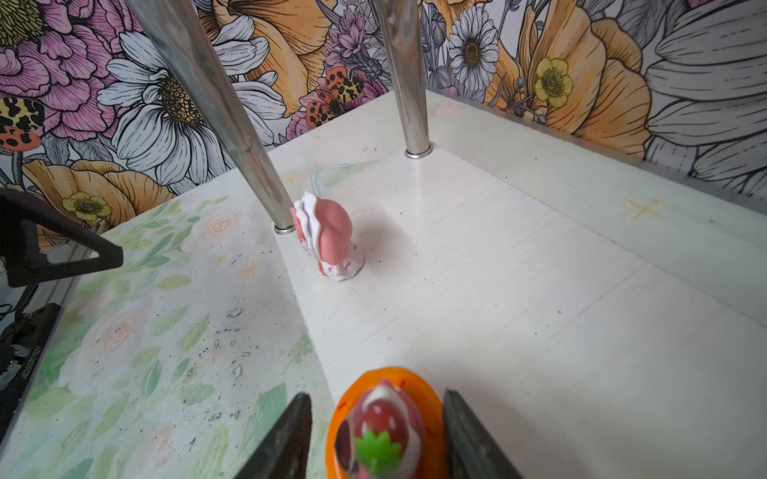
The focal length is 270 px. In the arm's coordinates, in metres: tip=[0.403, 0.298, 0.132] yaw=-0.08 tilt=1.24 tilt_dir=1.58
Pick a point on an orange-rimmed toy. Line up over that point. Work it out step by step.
Orange-rimmed toy: at (381, 430)
Spot straight below the gripper: (372, 406)
Offset right in the image ≈ 0.004 m
Offset up in the image ≈ -0.008 m
Image right, in the arm's axes = (cos(yaw), sin(yaw)) = (cos(-0.08), sin(-0.08)) = (0.997, -0.080)
Image up, in the arm's axes = (-sin(yaw), cos(yaw)) = (0.080, 0.997)
Move = offset right × image right + offset up × image up = 0.004 × (0.997, -0.080) + (-0.008) × (0.080, 0.997) = (0.003, -0.008) m
New position = tip + move = (0.403, 0.298) + (0.003, -0.008) = (0.406, 0.290) m
Length of the move = √(0.003² + (-0.008)²) = 0.009 m
Already lined up (within 0.02 m)? 0.009 < 0.02, so yes
